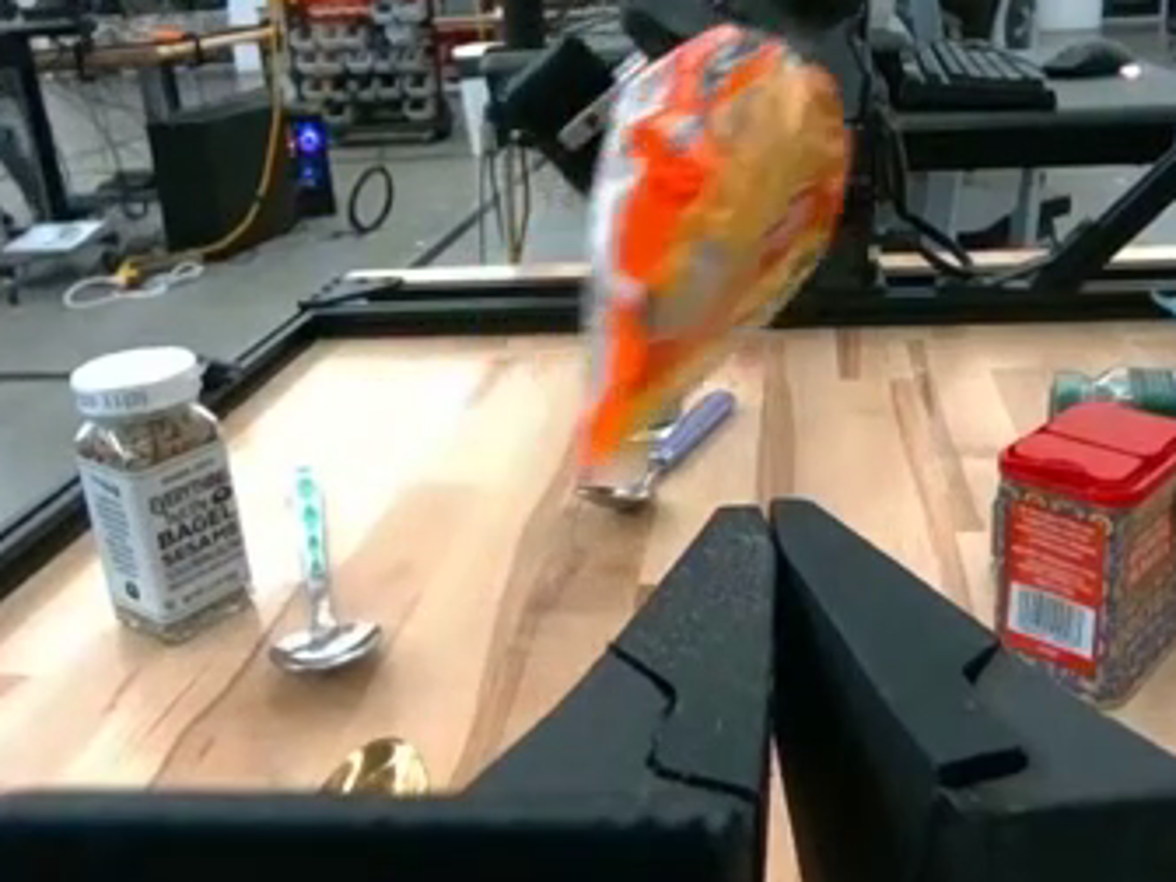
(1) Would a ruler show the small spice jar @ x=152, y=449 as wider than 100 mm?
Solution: no
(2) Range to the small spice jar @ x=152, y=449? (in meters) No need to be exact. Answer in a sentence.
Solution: In camera coordinates, the small spice jar @ x=152, y=449 has a depth of 0.43 m.
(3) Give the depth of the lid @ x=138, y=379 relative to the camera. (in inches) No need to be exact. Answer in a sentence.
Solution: The estimated depth of the lid @ x=138, y=379 from the camera is 17 in.
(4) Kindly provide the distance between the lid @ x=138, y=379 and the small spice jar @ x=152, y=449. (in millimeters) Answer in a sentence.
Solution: The Euclidean distance from the lid @ x=138, y=379 to the small spice jar @ x=152, y=449 measures 27 mm.
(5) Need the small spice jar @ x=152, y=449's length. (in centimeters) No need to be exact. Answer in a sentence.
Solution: Physically, the small spice jar @ x=152, y=449 is about 12 cm in length.
